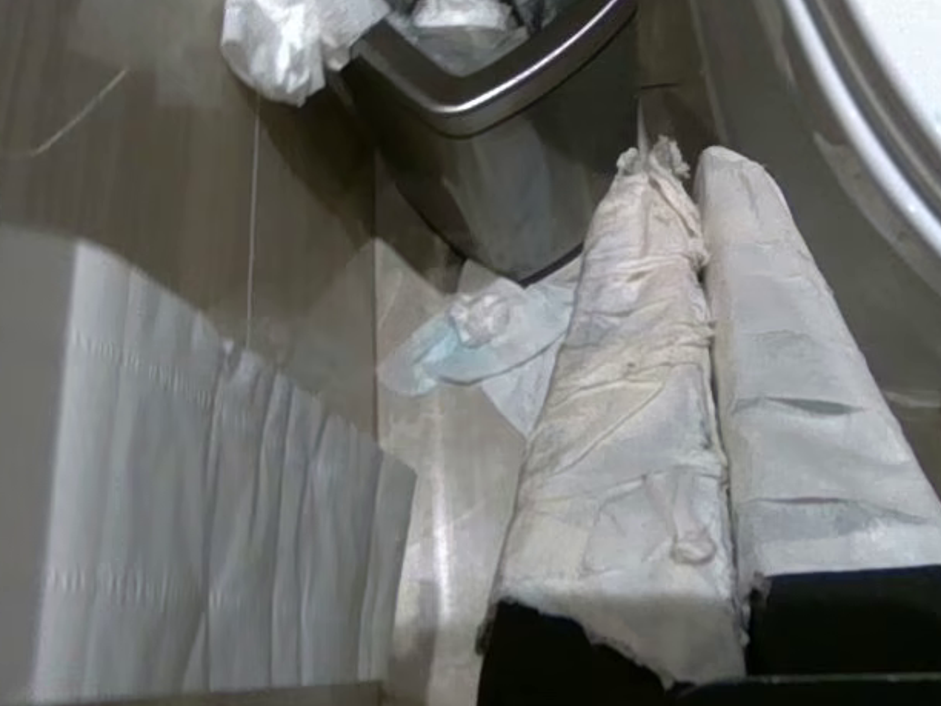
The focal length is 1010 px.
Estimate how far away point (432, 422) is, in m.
0.831
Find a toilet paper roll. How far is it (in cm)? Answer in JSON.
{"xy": [103, 520], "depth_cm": 22.8}
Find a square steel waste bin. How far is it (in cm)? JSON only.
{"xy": [500, 120], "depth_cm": 63.9}
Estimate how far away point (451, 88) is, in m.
0.617
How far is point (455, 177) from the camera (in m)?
0.717
